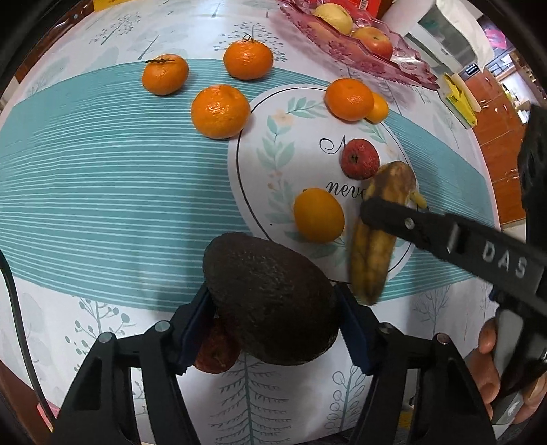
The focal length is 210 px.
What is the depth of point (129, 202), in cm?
11.8
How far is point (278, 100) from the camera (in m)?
0.164
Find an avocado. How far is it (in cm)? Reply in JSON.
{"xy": [274, 300], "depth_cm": 8.1}
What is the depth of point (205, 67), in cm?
15.2
